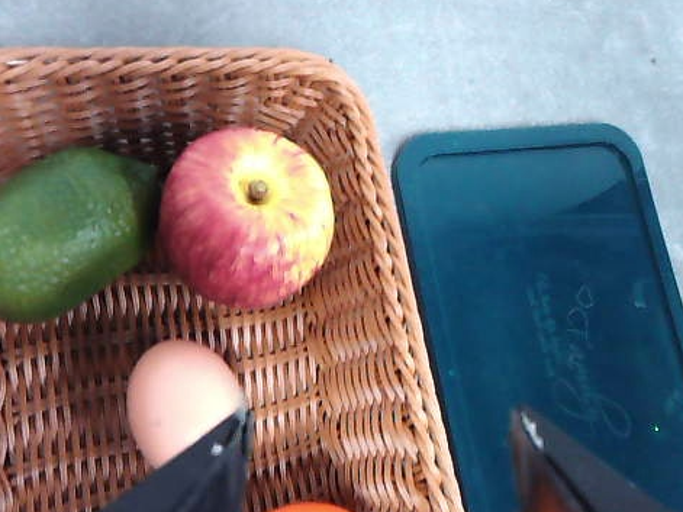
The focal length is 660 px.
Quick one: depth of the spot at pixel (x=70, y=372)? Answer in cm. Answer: 28.8 centimeters.
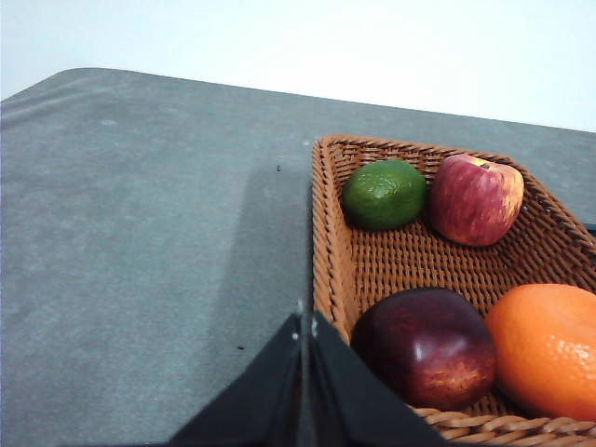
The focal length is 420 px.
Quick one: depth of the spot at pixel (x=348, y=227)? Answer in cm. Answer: 35.6 centimeters.
